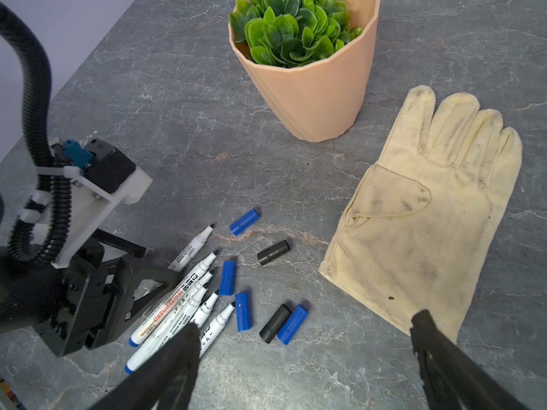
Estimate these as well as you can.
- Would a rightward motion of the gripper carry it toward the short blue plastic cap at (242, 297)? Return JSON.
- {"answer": false}
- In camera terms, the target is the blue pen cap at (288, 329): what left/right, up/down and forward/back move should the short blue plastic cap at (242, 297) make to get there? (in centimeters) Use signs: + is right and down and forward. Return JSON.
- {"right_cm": 5.0, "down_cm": 2.1, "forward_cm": -2.0}
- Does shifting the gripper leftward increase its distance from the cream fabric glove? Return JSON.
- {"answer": true}
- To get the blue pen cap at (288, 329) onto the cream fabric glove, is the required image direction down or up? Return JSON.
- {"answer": "up"}
